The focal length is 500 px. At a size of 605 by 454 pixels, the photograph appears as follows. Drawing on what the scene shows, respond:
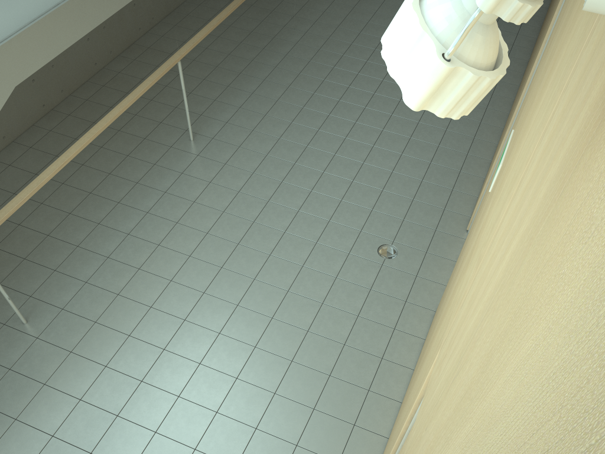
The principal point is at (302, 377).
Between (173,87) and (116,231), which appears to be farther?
(173,87)

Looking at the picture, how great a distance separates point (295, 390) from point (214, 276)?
1.34 m

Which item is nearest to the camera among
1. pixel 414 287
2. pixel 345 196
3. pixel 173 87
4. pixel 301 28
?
pixel 414 287

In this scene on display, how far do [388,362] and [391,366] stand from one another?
0.05 meters

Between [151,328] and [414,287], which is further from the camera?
[414,287]

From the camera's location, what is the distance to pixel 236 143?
539cm

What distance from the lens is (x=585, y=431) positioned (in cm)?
23

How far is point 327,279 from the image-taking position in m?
4.43

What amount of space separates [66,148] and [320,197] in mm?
2727

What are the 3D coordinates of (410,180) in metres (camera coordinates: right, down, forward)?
(1.12, -2.02, 5.17)

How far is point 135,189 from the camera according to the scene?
4953 millimetres

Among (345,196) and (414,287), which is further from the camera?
(345,196)

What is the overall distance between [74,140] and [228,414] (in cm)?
372

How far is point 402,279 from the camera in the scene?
14.6 ft

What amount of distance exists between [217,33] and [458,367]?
7.40 m

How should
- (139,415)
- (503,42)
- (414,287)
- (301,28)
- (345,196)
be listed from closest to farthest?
(503,42), (139,415), (414,287), (345,196), (301,28)

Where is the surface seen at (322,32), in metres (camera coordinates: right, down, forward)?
(0.27, -4.58, 6.68)

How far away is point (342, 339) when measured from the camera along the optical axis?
410cm

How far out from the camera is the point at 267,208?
16.0 ft

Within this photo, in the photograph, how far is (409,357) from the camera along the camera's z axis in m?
4.03

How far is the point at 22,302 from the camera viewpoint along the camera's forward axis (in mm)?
4180

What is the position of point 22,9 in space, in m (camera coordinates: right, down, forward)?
(-1.80, -2.36, 3.23)

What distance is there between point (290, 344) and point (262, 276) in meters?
0.77
